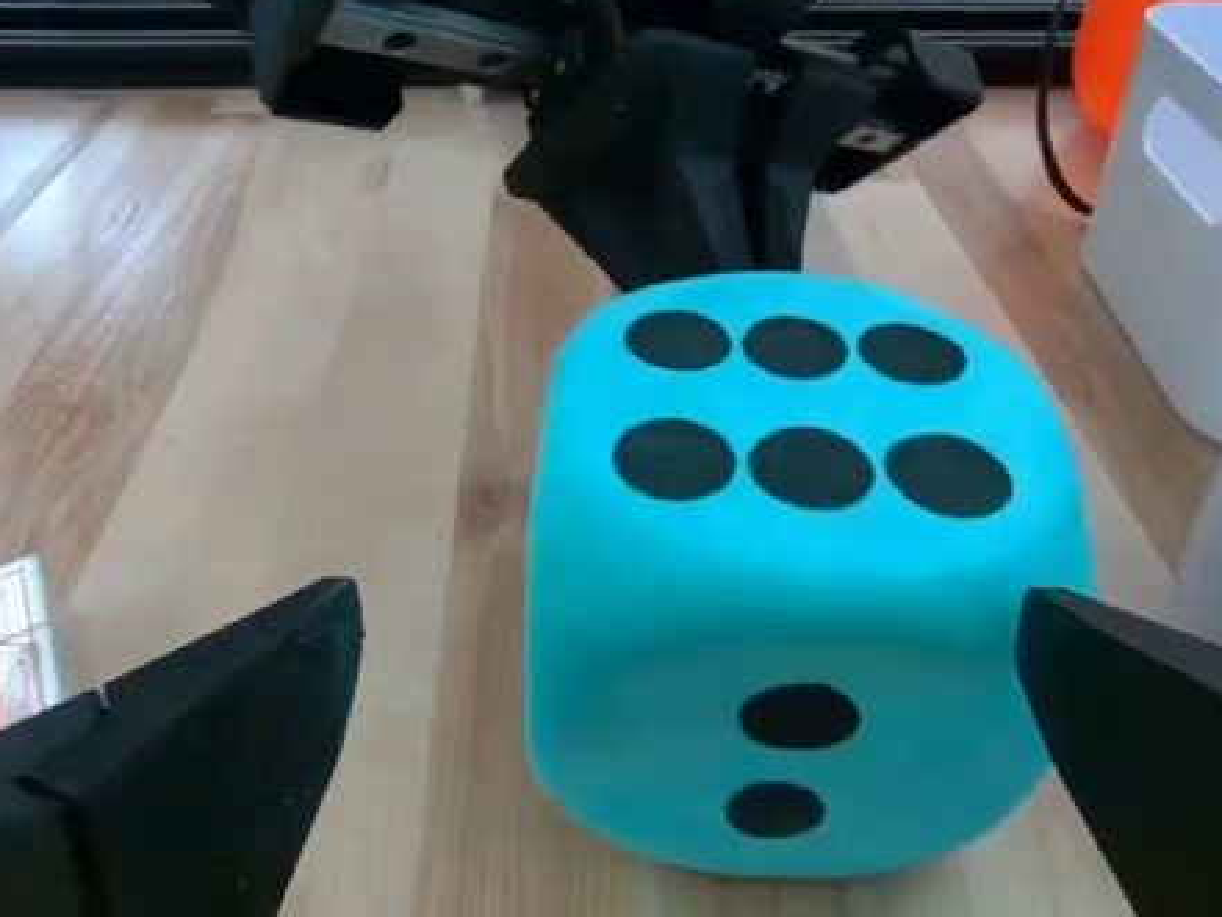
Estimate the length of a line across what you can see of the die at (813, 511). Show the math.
Physical span ≈ 10.0 cm
Opposite edges: (790, 876), (829, 282)
Span in the image = √((829 − 790)² + (876 − 282)²) = 595 px
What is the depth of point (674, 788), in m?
0.136
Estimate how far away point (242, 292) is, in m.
0.304
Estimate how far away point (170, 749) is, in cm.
6.9
